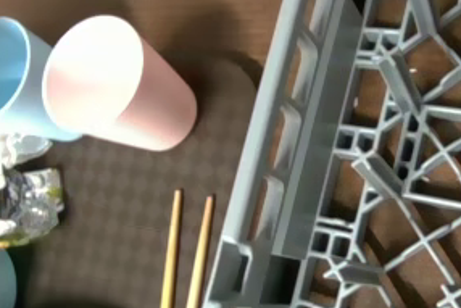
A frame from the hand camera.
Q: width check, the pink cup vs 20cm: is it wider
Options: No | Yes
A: No
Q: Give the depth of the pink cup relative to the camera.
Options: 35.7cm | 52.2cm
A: 35.7cm
